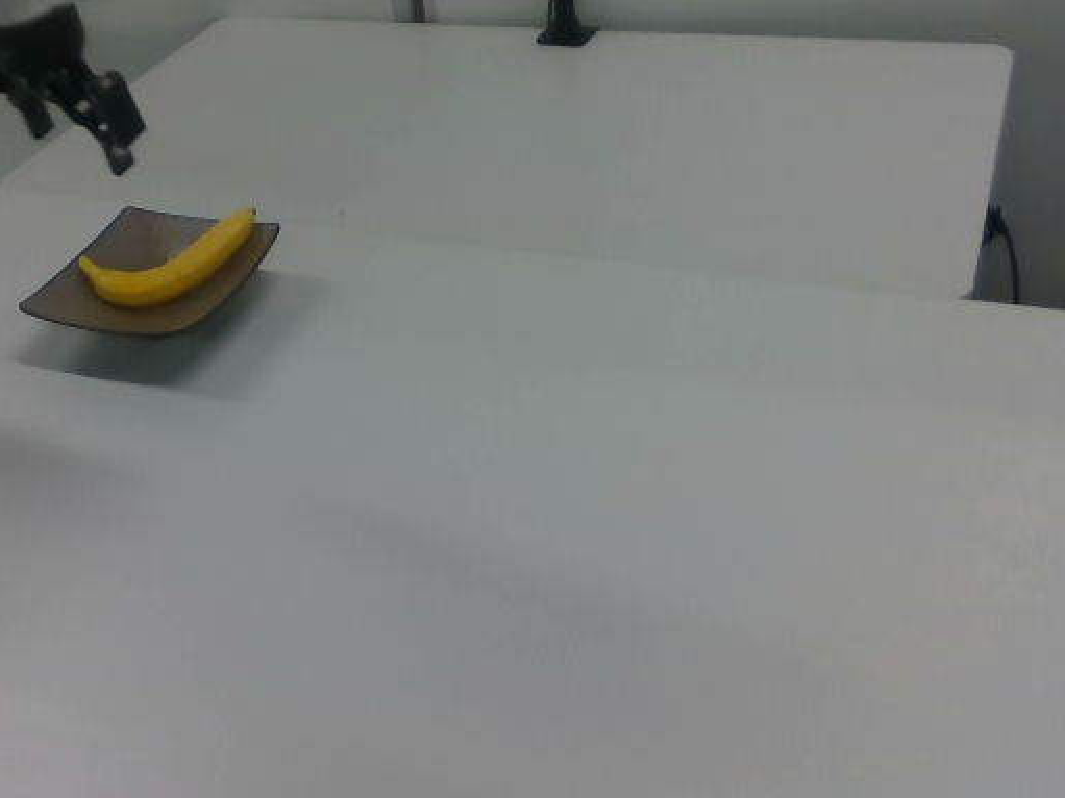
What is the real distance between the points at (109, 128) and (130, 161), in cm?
5.7
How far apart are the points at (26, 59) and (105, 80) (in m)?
0.059
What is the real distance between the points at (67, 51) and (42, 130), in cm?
14.4
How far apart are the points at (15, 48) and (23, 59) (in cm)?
1.1
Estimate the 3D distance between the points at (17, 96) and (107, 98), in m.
0.104
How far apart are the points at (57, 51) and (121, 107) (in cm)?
6.4
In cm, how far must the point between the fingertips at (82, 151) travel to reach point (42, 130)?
4.4
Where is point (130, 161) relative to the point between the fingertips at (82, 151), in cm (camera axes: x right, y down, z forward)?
4.7, 1.2, -3.0
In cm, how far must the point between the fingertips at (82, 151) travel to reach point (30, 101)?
5.8
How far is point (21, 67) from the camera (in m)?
0.943
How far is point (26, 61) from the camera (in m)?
0.939
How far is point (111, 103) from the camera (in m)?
0.967
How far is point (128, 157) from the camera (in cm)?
102.9
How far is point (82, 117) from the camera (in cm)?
99.0
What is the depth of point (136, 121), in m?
0.994
